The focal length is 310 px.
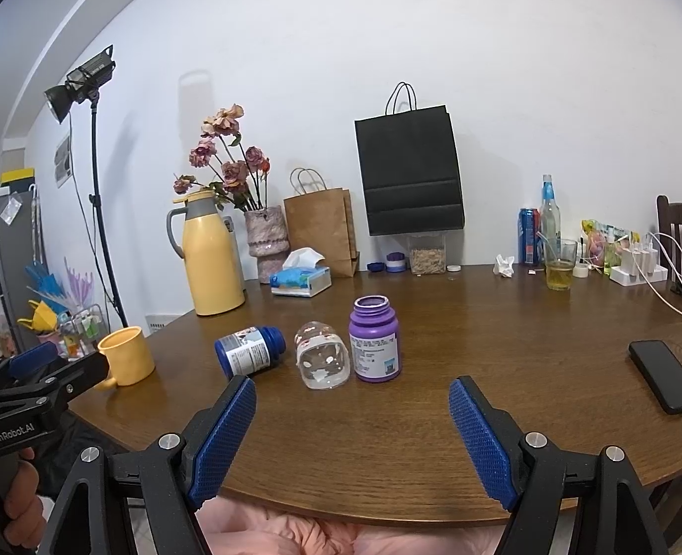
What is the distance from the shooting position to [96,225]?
4.327 feet

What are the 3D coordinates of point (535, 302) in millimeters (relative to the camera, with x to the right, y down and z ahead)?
(393, 45, 527)

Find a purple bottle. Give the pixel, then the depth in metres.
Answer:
(374, 339), 0.352 metres

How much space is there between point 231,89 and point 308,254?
724 mm

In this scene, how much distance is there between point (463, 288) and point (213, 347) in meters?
0.56

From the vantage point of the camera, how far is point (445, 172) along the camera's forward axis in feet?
2.30

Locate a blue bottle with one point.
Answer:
(249,350)

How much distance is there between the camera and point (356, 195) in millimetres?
919

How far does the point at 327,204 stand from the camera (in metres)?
0.90

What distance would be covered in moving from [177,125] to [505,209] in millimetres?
1267

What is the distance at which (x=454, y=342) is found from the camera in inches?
17.20

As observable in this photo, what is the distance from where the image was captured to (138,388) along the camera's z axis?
405 mm

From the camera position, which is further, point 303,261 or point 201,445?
point 303,261

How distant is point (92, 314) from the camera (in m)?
1.46

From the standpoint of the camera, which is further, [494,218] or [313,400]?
[494,218]

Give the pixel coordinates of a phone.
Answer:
(664, 375)

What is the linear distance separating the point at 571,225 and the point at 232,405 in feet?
3.29

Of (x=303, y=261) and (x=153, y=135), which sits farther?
(x=153, y=135)

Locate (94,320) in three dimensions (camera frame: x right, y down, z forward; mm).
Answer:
(-1535, 237, 1421)

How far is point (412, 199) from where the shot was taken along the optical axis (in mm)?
750
